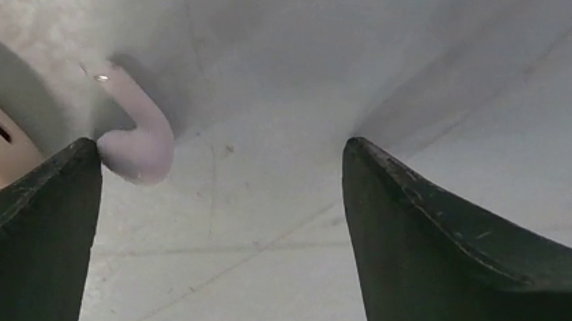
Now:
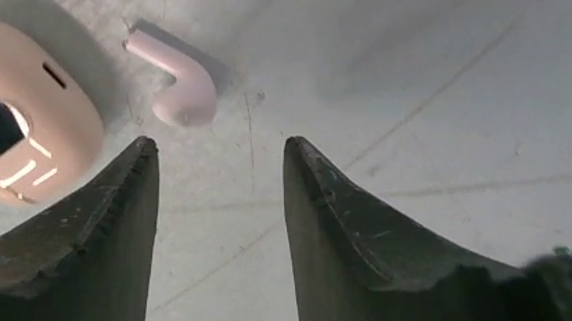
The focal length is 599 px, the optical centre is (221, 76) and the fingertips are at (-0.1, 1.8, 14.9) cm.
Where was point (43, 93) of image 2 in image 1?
out of view
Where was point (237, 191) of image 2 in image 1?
[193, 237]
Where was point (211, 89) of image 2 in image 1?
[171, 139]
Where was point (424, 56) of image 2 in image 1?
[406, 117]
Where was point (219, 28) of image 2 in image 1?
[190, 79]
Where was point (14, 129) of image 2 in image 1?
out of view
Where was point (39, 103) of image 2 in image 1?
out of view
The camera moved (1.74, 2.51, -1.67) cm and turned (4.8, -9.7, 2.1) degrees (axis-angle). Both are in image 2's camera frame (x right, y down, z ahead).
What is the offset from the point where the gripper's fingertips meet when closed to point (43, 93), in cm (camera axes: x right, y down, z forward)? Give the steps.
In image 1: out of view, so can't triangulate
Depth ~ 15.3 cm
Right of the camera = (x - centre x) * depth / focal length = (43 - 221) * 15.3 / 599 = -4.5 cm
Down from the camera = (y - centre y) * depth / focal length = (93 - 76) * 15.3 / 599 = 0.4 cm
Offset = (right, down, depth) - fingertips = (-4.5, 0.4, 15.3) - (-0.1, 1.8, 14.9) = (-4.4, -1.4, 0.4) cm
Between the fingers? maybe
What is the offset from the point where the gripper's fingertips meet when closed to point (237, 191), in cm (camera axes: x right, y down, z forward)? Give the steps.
In image 1: (193, 237)
Lens distortion: small
With the camera's turn undone = (193, 237) rotated by (-4.8, 9.7, -2.1) degrees = (303, 293)
Shift in y = 293 - 191 = 102 px
Pixels from centre = 293 - 76 = 217 px
Depth = (focal length * move down - pixels from centre * move ahead) / shift = (599 * 2.51 - 217 * (-1.67)) / 102 = (1503.49 - (-362.39)) / 102 = 1865.88 / 102 = 18.3 cm
Right of the camera = (x - centre x) * depth / focal length = (237 - 221) * 18.3 / 599 = 0.5 cm
Down from the camera = (y - centre y) * depth / focal length = (191 - 76) * 18.3 / 599 = 3.5 cm
Offset = (right, down, depth) - fingertips = (0.5, 3.5, 18.3) - (-0.1, 1.8, 14.9) = (0.6, 1.7, 3.4) cm
Between the fingers? no
